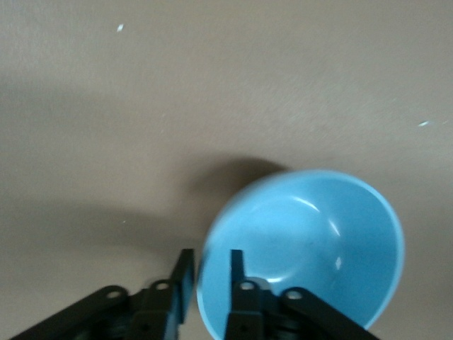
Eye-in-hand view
**Left or right: where is the blue bowl seen at x=316, y=230 relative to the jaws? Answer in a sentence.**
The blue bowl seen at x=316, y=230 lies to the gripper's right.

**For the gripper to line up with the blue bowl seen at x=316, y=230, what vertical move in the gripper frame is needed? Answer in a sentence.**
To bring the jaws onto the blue bowl seen at x=316, y=230 vertically in the wrist view, the gripper should travel 1.7 cm up.

**Along the gripper's pointing direction, how far is the fingertip plane from the blue bowl seen at x=316, y=230? Answer in a sentence.**
In the gripper's forward direction, the gap from the tips to the blue bowl seen at x=316, y=230 measures 3.9 cm.

